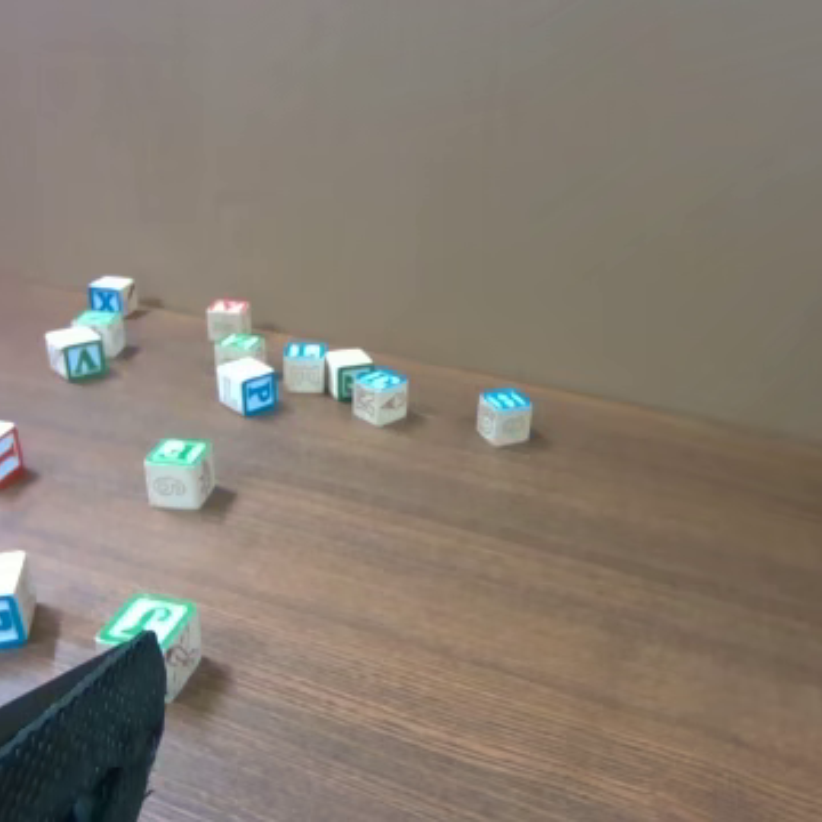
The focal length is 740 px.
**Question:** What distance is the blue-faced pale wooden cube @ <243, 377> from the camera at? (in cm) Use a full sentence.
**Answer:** The distance from the camera to the blue-faced pale wooden cube @ <243, 377> is 54 cm.

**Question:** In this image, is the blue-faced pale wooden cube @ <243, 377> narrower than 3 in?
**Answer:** yes

